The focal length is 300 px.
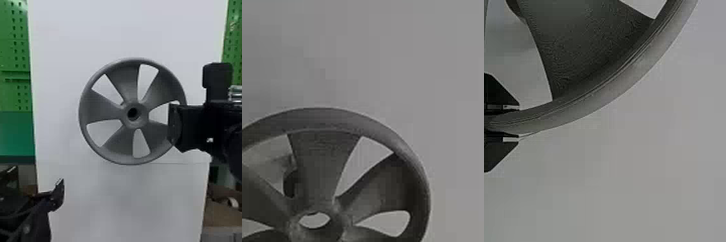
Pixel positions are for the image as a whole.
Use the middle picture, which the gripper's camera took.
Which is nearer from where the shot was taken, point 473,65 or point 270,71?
point 270,71

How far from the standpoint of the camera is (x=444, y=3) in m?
0.468

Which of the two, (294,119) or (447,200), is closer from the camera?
(294,119)

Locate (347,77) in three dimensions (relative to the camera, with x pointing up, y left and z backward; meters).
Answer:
(0.068, 0.025, -0.460)

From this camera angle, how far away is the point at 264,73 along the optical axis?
0.420 meters

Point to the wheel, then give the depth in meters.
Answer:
(324, 159), 0.338 meters

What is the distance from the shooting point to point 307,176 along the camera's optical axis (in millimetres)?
343

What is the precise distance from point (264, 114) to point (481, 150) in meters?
0.395

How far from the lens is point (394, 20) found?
45.3cm

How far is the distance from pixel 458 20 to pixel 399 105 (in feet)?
0.519

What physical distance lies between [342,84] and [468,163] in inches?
11.23

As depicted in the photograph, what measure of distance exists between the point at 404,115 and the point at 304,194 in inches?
9.06

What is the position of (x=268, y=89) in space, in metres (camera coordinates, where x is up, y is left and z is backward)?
(0.048, 0.143, -0.430)

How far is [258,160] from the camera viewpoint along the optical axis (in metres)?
0.463

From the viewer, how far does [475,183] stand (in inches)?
23.81

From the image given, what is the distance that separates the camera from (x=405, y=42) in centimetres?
47.0

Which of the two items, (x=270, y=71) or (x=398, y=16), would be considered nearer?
(x=270, y=71)

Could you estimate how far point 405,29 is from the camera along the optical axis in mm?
463
